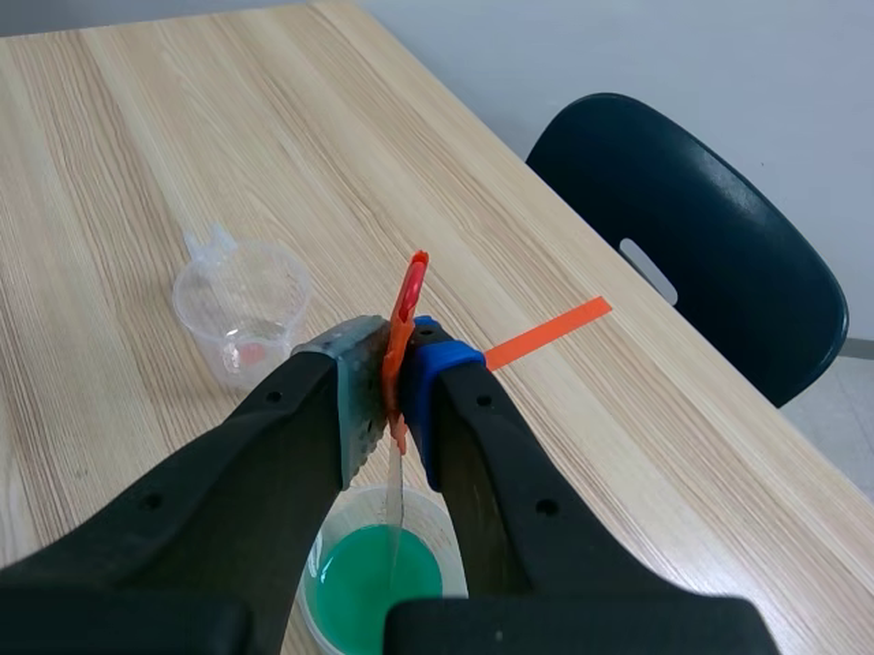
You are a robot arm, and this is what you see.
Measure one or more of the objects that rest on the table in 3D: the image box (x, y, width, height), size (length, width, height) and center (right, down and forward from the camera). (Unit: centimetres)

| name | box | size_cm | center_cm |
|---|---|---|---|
| clear plastic measuring cup | [172, 225, 139, 165] | [10.8, 9.0, 8.3] | [-14.4, -0.9, 41.6] |

